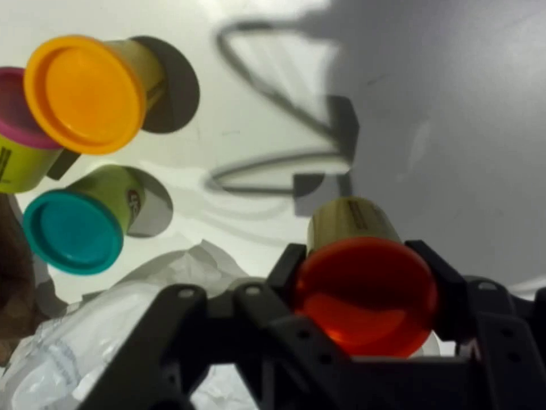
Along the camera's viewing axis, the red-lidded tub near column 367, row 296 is 136 mm out.
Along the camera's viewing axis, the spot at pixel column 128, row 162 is 260 mm out.
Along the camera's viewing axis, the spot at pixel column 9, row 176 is 228 mm out.
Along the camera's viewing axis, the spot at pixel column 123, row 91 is 186 mm out.
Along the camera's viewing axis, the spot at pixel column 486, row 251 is 264 mm out.
